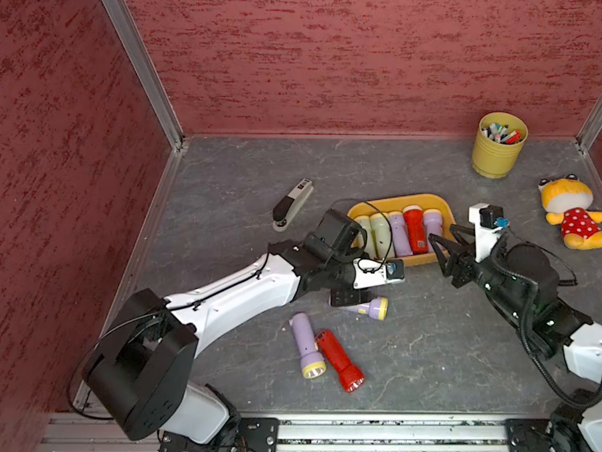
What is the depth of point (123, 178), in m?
1.005
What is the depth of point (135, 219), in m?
1.056
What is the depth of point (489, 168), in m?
1.103
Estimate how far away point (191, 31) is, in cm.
100.6
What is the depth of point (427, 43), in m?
1.016
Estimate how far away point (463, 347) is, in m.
0.865
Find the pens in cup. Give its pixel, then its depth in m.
(502, 135), 1.099 m
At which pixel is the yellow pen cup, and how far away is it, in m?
(498, 146), 1.034 m
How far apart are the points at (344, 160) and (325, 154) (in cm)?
5.9
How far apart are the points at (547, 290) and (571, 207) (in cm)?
49.3
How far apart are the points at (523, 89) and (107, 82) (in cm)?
100.8
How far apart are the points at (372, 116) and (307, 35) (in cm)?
30.3
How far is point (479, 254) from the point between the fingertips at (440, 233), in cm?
9.7
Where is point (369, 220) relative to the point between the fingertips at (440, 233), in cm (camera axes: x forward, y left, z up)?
19.9, 13.0, 0.3
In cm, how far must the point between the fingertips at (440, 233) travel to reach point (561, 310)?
24.2
